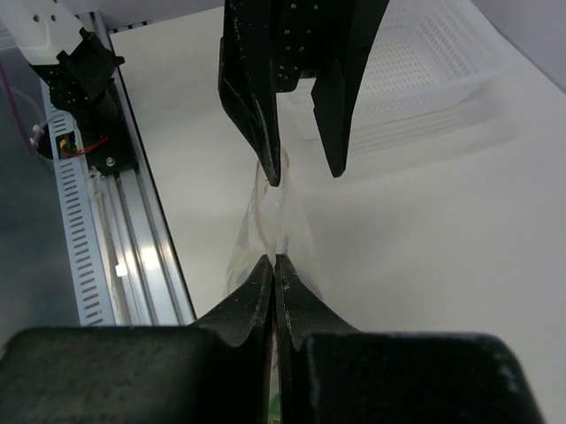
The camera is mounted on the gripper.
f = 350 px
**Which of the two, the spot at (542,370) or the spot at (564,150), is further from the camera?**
The spot at (564,150)

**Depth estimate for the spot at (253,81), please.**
198 mm

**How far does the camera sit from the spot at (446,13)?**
574 mm

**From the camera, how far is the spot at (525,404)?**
30 mm

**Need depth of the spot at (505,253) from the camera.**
463 mm

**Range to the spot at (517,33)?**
658 mm

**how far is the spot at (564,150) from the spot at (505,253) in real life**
224 mm

